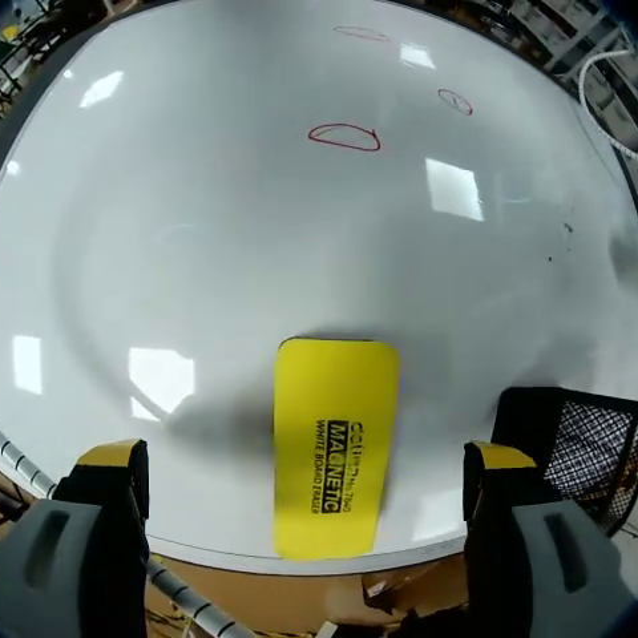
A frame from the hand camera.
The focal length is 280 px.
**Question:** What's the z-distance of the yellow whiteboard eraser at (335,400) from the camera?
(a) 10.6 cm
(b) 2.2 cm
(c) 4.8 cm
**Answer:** a

